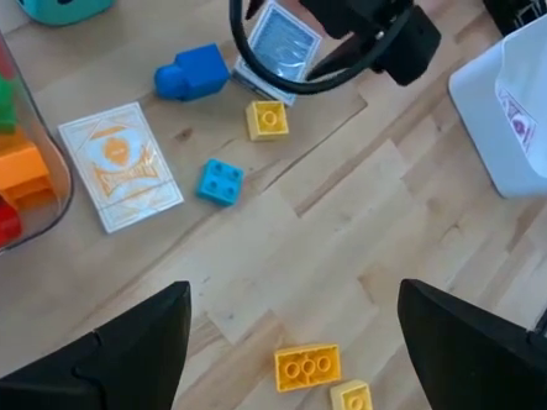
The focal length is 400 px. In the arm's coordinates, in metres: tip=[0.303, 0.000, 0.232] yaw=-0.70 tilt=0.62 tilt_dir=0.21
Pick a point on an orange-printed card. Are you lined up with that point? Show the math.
Orange-printed card: pixel (120, 167)
Spot straight below the gripper: (155, 284)
Offset right in the picture ~ -0.033 m
Offset up in the picture ~ 0.092 m
Picture right, in the arm's axes = (cos(yaw), sin(yaw)) = (cos(-0.70), sin(-0.70)) = (0.765, -0.644)
Picture up, in the arm's axes = (-sin(yaw), cos(yaw)) = (0.644, 0.765)
Move = offset right * picture right + offset up * picture up = -0.033 * (0.765, -0.644) + 0.092 * (0.644, 0.765) = (0.034, 0.092) m
New position = tip + move = (0.303, 0.000) + (0.034, 0.092) = (0.337, 0.092) m
Distance to move = sqrt(0.034**2 + 0.092**2) = 0.098 m
Lined up (within 0.02 m)? 0.098 >= 0.02, so no
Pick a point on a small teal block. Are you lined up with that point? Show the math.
Small teal block: pixel (222, 182)
Spot straight below the gripper: (155, 284)
Offset right in the picture ~ 0.052 m
Offset up in the picture ~ 0.088 m
Picture right, in the arm's axes = (cos(yaw), sin(yaw)) = (cos(-0.70), sin(-0.70)) = (0.765, -0.644)
Picture up, in the arm's axes = (-sin(yaw), cos(yaw)) = (0.644, 0.765)
Move = offset right * picture right + offset up * picture up = 0.052 * (0.765, -0.644) + 0.088 * (0.644, 0.765) = (0.096, 0.034) m
New position = tip + move = (0.303, 0.000) + (0.096, 0.034) = (0.399, 0.034) m
Distance to move = sqrt(0.096**2 + 0.034**2) = 0.102 m
Lined up (within 0.02 m)? 0.102 >= 0.02, so no
